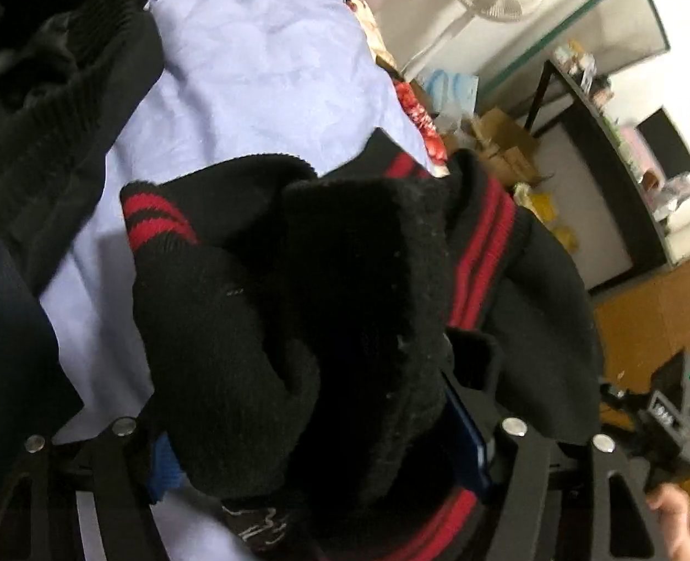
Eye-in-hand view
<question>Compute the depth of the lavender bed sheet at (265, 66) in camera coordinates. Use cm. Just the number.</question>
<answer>22.4</answer>
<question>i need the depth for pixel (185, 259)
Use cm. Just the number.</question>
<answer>9.2</answer>
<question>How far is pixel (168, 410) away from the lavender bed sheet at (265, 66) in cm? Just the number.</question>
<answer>25.1</answer>
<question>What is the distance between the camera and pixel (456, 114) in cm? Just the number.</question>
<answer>119.6</answer>
